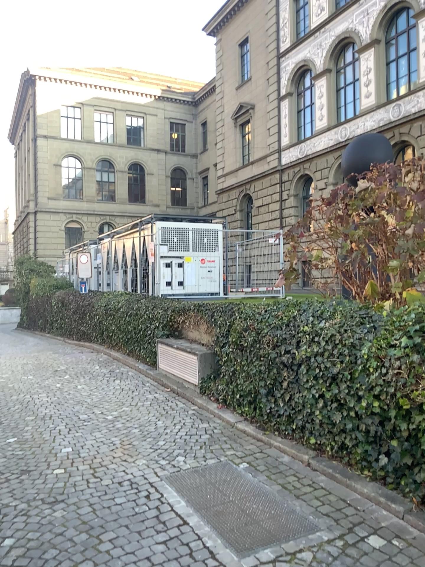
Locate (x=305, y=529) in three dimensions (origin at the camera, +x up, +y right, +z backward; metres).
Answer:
(-1.63, 0.61, -3.04)

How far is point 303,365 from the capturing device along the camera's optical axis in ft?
14.6

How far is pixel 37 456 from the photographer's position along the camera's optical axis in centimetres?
437

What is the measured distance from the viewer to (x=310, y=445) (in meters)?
4.27

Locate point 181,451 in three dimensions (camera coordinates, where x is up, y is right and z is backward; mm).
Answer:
(-1634, -282, -4398)

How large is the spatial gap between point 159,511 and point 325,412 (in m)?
1.63

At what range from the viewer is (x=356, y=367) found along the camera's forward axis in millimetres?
3756

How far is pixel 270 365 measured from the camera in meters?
4.93

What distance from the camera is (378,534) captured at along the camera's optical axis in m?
2.96

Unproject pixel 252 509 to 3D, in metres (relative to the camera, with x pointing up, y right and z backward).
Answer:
(-1.63, 0.29, -3.30)

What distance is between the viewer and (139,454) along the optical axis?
437 cm

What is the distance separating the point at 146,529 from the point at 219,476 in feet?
2.91

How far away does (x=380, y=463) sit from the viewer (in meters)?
3.52

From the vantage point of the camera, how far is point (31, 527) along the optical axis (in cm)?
315
